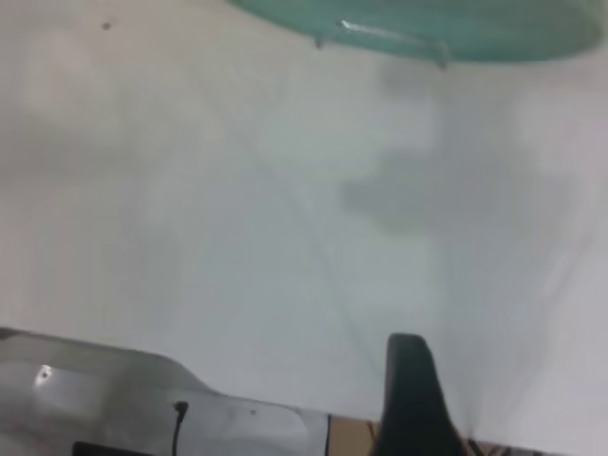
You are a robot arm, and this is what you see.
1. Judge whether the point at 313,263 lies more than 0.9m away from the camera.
no
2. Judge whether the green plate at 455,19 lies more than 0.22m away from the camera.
yes
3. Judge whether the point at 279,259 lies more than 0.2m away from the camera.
yes
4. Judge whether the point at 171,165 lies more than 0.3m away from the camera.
yes
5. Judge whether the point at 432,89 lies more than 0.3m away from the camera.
yes
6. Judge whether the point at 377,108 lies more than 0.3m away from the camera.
yes
